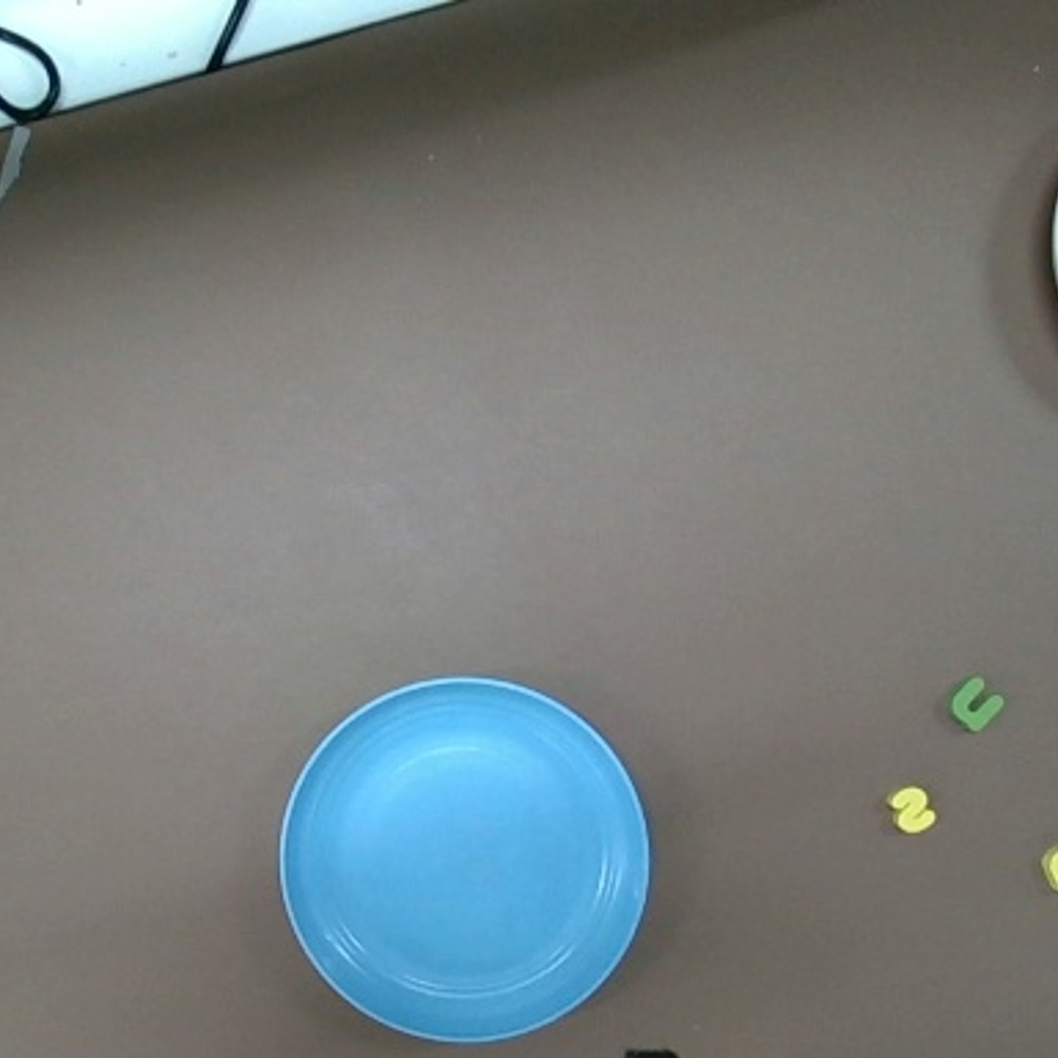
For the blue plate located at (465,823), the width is 7.7 inches.
